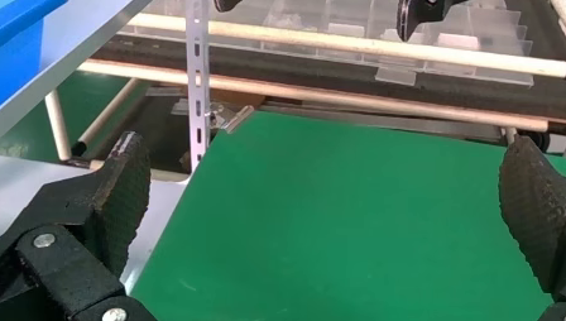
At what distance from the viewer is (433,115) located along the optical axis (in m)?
0.973

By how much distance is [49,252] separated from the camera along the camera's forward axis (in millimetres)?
108

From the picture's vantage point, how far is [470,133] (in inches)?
42.32

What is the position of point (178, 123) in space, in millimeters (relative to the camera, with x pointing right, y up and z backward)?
(-285, 104, -1514)

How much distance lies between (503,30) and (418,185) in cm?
53.2

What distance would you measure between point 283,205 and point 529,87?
22.04 inches

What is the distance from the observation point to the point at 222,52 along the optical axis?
105.6cm

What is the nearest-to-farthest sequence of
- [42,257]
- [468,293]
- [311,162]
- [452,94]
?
1. [42,257]
2. [468,293]
3. [311,162]
4. [452,94]

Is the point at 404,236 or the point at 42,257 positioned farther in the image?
the point at 404,236

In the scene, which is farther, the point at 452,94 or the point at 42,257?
the point at 452,94

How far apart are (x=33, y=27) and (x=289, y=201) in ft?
1.328

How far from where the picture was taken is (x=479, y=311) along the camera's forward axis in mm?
563

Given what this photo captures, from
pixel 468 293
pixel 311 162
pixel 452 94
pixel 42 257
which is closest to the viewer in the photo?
pixel 42 257

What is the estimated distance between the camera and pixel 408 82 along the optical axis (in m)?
0.972

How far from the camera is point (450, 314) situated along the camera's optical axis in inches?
22.07

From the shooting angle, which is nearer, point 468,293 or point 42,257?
point 42,257

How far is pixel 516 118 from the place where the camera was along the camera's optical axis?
0.949 m

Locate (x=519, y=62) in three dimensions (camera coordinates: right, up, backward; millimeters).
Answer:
(392, 162, -889)

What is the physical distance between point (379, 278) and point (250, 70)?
1.791 ft

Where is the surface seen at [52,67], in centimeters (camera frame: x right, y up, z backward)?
(-15.7, 6.4, -37.4)

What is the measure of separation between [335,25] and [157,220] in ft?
1.756

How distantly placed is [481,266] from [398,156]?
0.202 metres

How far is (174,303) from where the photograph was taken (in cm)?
56.1
